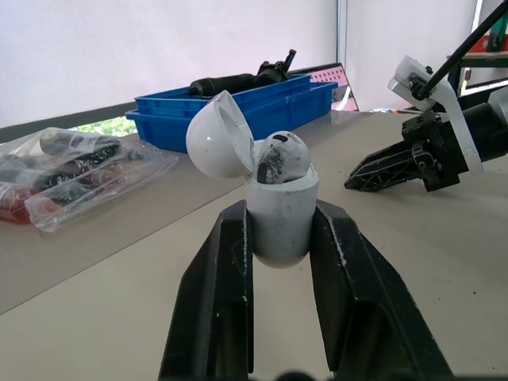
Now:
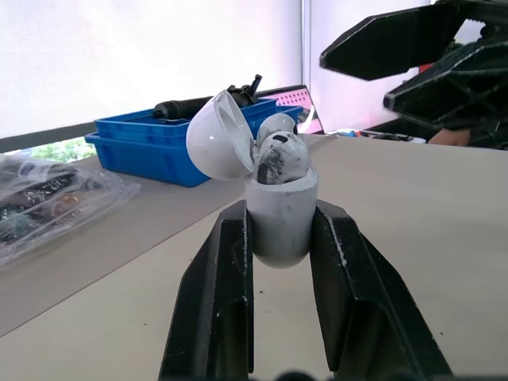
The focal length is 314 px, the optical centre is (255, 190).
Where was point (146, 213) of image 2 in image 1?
[184, 182]
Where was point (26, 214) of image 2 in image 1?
[78, 180]
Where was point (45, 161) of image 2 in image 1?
[93, 133]
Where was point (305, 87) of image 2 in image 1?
[340, 65]
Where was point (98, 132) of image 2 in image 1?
[138, 109]
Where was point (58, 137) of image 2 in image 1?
[101, 116]
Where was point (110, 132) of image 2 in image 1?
[149, 109]
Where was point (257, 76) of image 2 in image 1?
[291, 51]
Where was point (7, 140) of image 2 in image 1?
[56, 119]
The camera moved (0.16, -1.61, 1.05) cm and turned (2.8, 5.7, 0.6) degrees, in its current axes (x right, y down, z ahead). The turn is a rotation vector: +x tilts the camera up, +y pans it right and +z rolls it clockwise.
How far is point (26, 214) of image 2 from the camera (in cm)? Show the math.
Match in image 1: (78, 180)
Lens distortion: small
Without the rotation = (78, 180) rotated by (-2.8, -5.7, -0.6) degrees = (34, 197)
Disparity in y = 197 - 214 = -17 px
Pixels from centre = 197 - 190 = 7 px
Depth = (focal length · move down - pixels from centre · move ahead) / disparity = (314 · (-1.61) - 7 · 1.05) / (-17) = (-505.54 - 7.35) / (-17) = -512.89 / (-17) = 30.2 cm
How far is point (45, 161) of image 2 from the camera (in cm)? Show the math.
Match in image 1: (93, 133)
Lens distortion: small
Without the rotation = (93, 133) rotated by (-2.8, -5.7, -0.6) degrees = (52, 148)
Disparity in y = 148 - 161 = -13 px
Pixels from centre = 148 - 190 = -42 px
Depth = (focal length · move down - pixels from centre · move ahead) / disparity = (314 · (-1.61) - (-42) · 1.05) / (-13) = (-505.54 - (-44.1)) / (-13) = -461.44 / (-13) = 35.5 cm
